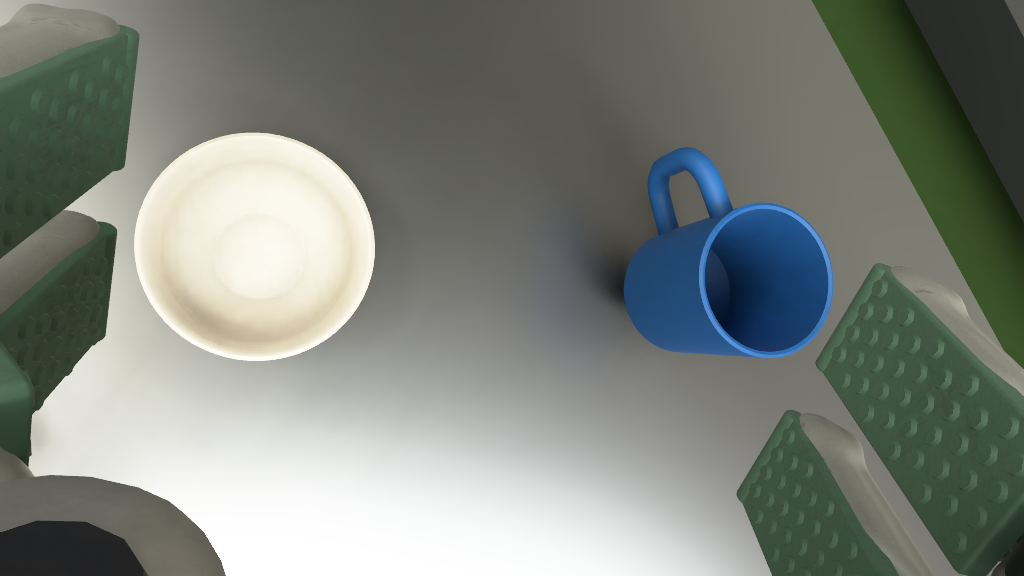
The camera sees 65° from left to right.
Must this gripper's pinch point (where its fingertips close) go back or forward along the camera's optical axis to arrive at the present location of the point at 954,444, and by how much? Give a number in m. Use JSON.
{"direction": "back", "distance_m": 0.028}

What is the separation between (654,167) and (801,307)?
9.8 centimetres

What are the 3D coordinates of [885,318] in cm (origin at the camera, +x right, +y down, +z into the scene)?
(5.6, 0.5, 12.0)

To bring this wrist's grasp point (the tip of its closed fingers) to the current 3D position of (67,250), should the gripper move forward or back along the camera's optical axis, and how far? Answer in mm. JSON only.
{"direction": "back", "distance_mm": 18}

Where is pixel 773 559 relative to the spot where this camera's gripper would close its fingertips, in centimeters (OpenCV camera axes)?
(4.7, 4.3, 0.3)

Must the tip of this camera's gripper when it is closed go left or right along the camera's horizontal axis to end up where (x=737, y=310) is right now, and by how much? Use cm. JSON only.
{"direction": "right", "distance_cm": 12.6}

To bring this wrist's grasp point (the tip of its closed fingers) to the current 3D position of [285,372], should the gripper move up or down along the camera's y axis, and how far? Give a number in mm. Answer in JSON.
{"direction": "down", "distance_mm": 42}

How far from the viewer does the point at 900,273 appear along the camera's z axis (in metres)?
0.123

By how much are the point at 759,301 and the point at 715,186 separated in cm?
8.2

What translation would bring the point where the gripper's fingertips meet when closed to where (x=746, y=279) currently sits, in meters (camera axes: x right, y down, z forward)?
(0.129, -0.006, 0.302)

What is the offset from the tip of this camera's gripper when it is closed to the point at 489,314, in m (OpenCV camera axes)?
(-0.008, 0.013, 0.320)

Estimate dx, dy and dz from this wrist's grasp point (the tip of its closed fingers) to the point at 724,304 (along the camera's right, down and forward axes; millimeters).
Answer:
(121, 8, 316)

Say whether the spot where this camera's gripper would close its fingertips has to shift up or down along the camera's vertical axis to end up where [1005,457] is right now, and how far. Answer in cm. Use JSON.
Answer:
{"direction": "down", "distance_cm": 1.8}

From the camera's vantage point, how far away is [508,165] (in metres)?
0.458

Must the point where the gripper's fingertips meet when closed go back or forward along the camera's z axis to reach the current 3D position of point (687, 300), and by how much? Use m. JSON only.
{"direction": "forward", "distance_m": 0.235}

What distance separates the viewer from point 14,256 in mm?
106

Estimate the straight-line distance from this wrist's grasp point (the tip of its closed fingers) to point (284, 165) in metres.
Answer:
0.274

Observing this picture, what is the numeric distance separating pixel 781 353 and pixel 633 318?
0.286ft

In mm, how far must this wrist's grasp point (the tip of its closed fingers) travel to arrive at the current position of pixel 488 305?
320

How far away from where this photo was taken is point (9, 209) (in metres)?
0.087
